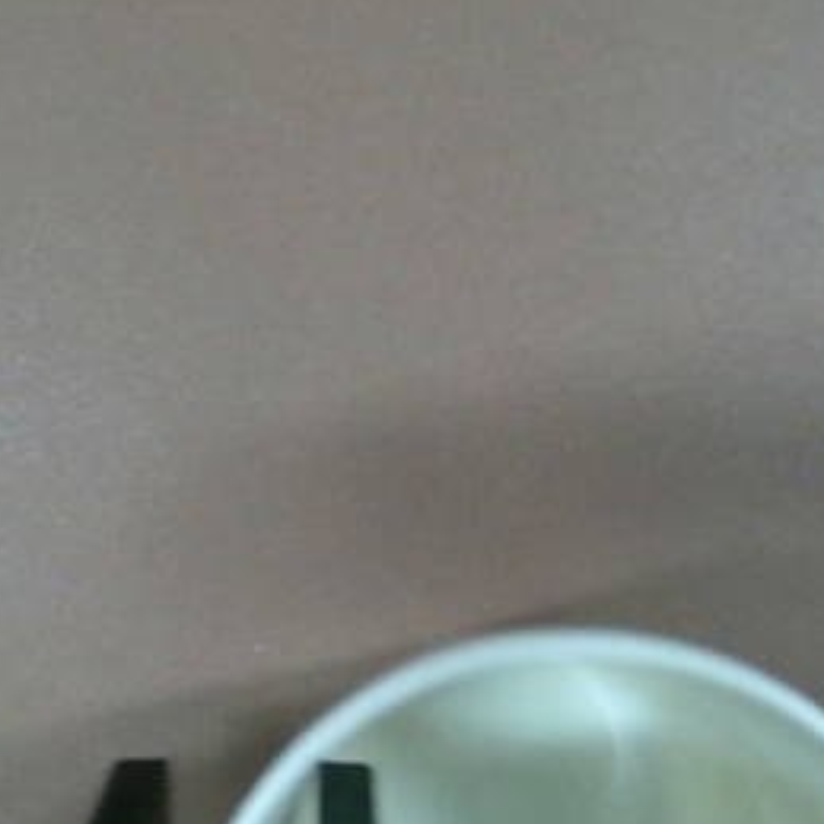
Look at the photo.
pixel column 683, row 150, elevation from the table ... 0.000 m
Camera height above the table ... 0.200 m
